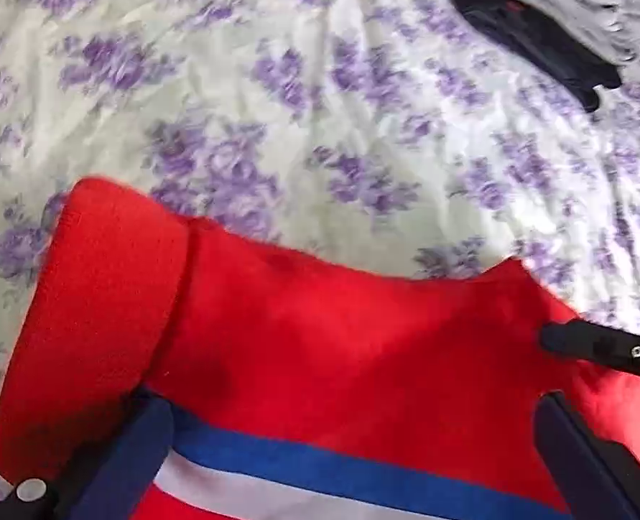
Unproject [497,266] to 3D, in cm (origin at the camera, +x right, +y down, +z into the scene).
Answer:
(10.7, 0.3, 25.3)

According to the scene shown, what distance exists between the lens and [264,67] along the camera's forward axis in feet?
0.755

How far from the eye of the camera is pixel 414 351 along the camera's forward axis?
18.9 centimetres

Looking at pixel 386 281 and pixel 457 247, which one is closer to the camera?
pixel 386 281

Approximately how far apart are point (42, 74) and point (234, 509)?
20.7cm

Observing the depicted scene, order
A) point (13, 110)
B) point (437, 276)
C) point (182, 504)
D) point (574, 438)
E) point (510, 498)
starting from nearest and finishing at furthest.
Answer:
point (574, 438) < point (182, 504) < point (13, 110) < point (510, 498) < point (437, 276)

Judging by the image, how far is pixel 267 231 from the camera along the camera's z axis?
19.7 centimetres

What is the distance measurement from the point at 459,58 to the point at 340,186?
22.0 centimetres

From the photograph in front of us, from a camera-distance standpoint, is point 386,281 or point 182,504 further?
point 386,281

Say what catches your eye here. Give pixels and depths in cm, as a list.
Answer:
- bed [228,39]: 22.4 cm
- pants [330,376]: 15.9 cm

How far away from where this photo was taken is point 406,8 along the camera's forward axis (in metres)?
0.350

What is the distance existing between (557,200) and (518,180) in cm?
4.8

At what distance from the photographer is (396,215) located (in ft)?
0.803

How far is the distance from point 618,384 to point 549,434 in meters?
0.194

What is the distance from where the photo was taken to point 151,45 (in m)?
0.201

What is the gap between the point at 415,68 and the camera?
1.022 feet

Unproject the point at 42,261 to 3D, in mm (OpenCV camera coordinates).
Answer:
(-104, 0, 143)

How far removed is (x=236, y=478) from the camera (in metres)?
0.137
